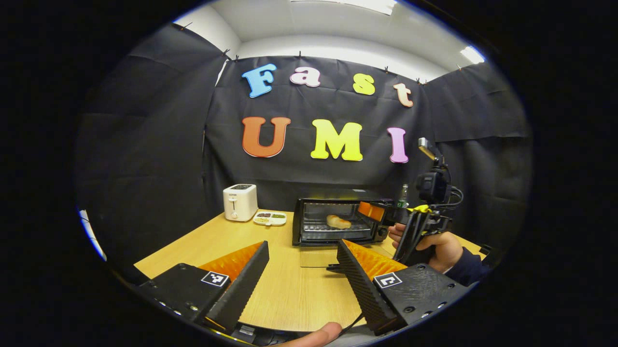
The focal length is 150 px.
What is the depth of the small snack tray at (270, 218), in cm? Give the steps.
Real span: about 15.3 cm
Opposite edges: (252, 218), (287, 218)
Apparent span = 287 - 252 = 35 px
Distance = focal length * real span / apparent span = 150 * 15.3 / 35 = 65.6 cm
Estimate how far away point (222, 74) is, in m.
0.78
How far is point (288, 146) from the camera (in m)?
0.90
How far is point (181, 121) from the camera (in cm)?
59.9
